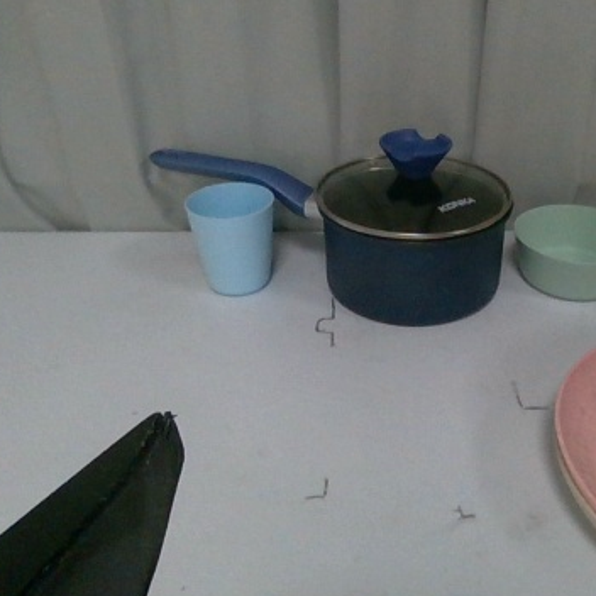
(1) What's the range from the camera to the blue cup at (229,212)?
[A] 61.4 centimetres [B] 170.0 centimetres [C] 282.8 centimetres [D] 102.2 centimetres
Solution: [A] 61.4 centimetres
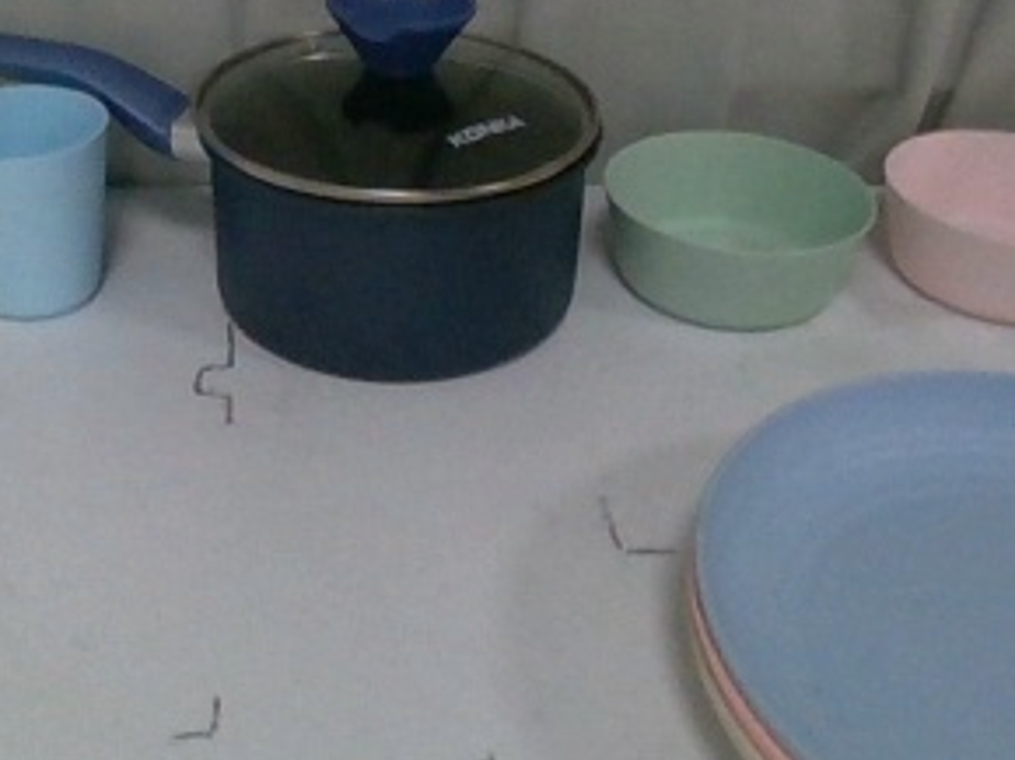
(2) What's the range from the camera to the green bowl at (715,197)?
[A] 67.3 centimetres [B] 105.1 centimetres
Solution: [A] 67.3 centimetres
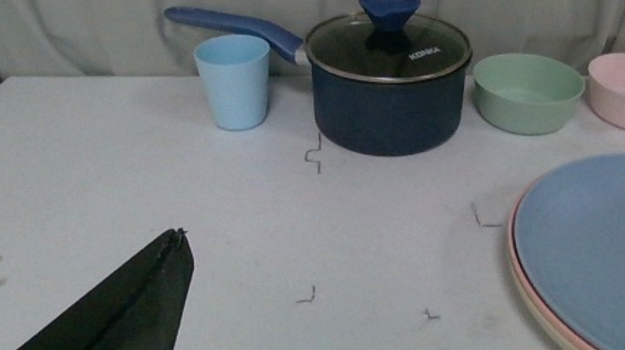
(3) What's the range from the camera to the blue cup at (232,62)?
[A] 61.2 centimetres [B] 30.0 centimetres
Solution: [A] 61.2 centimetres
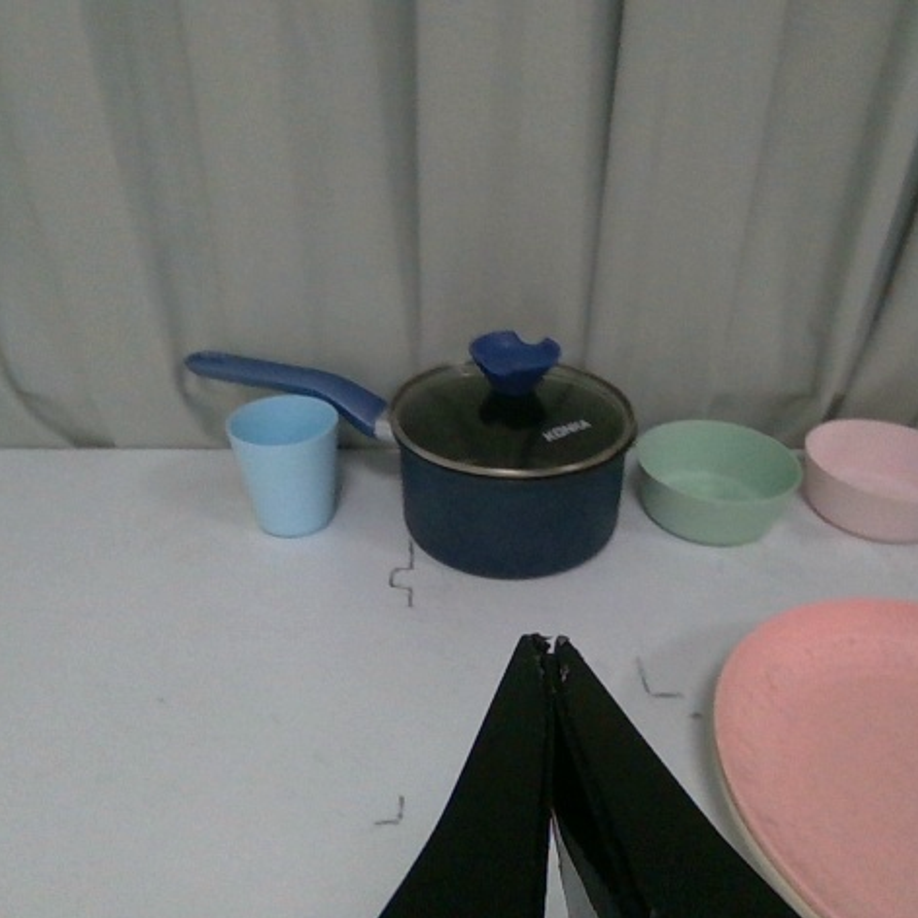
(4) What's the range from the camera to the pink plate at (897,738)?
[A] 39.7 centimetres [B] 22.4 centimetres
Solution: [A] 39.7 centimetres
